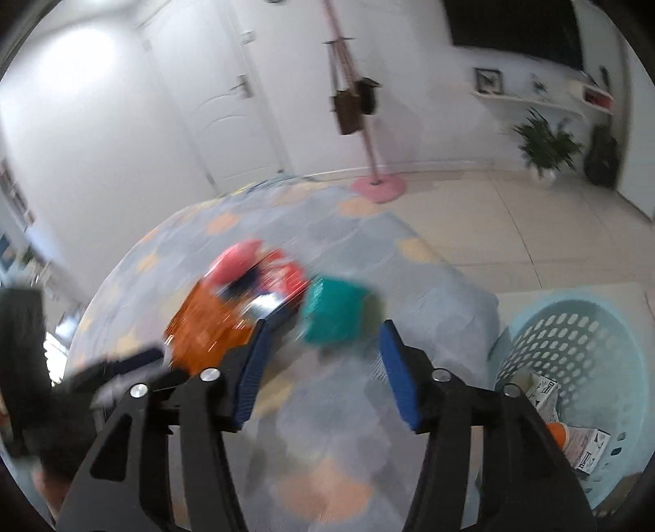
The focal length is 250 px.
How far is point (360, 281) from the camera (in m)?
0.20
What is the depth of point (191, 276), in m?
0.27
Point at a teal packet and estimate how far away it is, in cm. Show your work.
Pixel: (336, 313)
Edge pixels: (326, 346), (345, 280)
Size in the image = sqrt((345 - 326)^2 + (346 - 280)^2) = 69 px
Real size ≈ 4.8 cm
Distance = focal length * real size / size in the image = 250 * 4.8 / 69 = 17.4 cm
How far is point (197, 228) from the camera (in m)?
0.34
